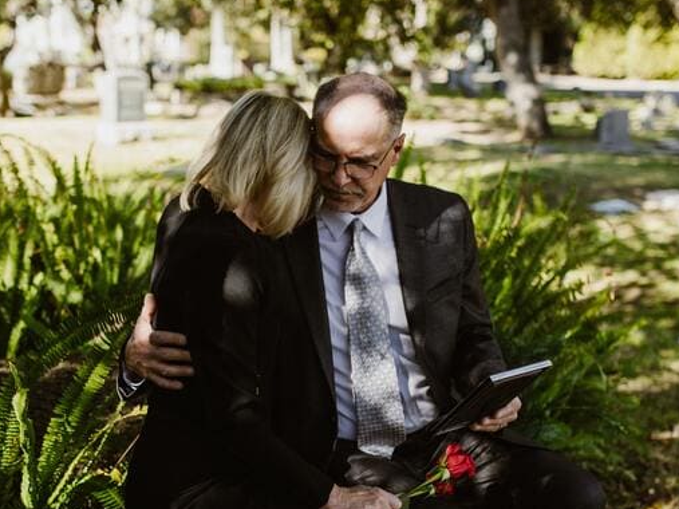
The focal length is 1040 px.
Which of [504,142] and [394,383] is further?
[504,142]

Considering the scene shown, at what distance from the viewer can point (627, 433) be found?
504 centimetres

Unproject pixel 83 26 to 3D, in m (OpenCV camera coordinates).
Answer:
(-9.50, -8.47, 38.66)

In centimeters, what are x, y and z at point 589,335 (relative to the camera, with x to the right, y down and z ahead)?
(128, 41, 534)

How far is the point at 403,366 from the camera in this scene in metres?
3.27

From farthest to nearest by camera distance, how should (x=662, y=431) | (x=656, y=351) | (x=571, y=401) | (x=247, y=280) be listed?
1. (x=656, y=351)
2. (x=662, y=431)
3. (x=571, y=401)
4. (x=247, y=280)

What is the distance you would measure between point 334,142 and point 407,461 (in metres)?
0.99

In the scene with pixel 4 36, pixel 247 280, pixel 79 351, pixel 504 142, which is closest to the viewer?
pixel 247 280

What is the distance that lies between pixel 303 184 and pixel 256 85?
2925 centimetres

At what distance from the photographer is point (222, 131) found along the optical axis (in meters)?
2.88

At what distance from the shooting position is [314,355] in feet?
9.68

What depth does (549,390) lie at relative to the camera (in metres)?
4.43

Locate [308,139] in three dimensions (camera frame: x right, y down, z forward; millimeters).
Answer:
(-89, -327, 2988)

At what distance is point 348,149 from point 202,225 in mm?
546

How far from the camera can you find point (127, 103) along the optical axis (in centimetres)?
1841

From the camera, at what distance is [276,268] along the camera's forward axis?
9.60ft

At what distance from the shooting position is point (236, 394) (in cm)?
265

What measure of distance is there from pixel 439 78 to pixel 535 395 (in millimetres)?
47933

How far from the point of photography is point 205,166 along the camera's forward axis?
2.85 metres

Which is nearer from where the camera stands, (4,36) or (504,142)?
(504,142)

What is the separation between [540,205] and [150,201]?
7.20 feet

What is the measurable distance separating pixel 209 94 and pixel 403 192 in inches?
1064
